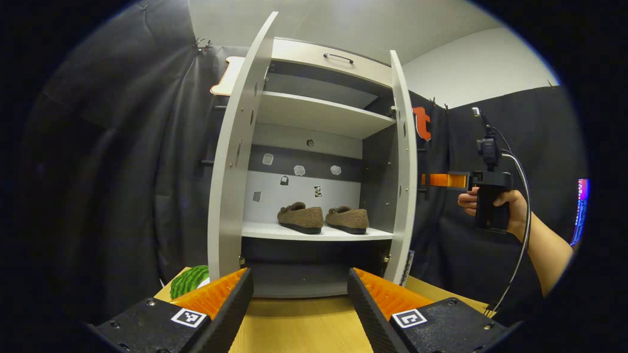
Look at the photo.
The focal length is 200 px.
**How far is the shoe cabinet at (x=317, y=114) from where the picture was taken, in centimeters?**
64.2 centimeters.

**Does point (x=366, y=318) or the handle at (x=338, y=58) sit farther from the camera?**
The handle at (x=338, y=58).

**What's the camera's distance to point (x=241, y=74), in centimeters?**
22.6 centimeters.

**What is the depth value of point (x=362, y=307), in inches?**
3.6 inches.

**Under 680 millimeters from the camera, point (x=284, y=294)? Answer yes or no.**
Yes.

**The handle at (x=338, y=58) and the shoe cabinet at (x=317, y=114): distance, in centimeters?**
26.8 centimeters.

